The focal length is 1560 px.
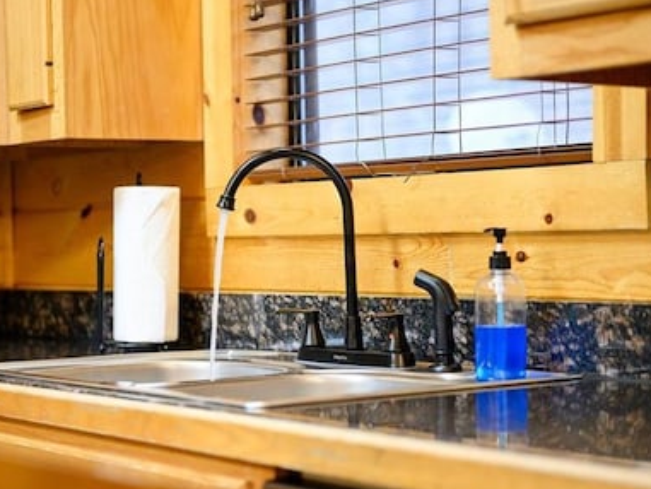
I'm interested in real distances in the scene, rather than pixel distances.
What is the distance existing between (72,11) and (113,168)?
477mm

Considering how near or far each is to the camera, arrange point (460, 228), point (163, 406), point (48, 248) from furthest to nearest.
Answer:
point (48, 248), point (460, 228), point (163, 406)

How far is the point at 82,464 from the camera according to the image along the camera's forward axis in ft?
6.51

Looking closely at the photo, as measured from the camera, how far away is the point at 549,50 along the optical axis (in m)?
1.72

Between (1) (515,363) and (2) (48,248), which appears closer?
(1) (515,363)

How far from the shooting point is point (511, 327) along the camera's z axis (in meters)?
2.06

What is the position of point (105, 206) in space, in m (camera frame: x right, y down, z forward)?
(-0.44, -0.08, 3.09)

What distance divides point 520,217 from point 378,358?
287mm

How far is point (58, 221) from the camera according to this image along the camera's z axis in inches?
127

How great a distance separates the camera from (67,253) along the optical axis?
3.20m

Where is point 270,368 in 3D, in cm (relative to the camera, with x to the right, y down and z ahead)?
(-8, 19, 241)

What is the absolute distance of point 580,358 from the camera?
7.04ft

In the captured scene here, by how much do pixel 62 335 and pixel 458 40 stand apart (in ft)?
3.88

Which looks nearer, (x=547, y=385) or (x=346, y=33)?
(x=547, y=385)

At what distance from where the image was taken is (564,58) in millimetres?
1709

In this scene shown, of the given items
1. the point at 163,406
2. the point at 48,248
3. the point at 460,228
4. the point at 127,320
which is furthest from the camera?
the point at 48,248

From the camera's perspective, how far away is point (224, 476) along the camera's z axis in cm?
174

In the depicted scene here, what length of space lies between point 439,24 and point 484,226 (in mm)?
375

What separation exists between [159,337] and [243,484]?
1047 millimetres

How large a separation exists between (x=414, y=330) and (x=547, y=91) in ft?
1.38

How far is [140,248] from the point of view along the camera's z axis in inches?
107

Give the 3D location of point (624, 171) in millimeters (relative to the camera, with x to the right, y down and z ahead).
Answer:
(392, -95, 2069)

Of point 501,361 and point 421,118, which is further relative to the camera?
point 421,118
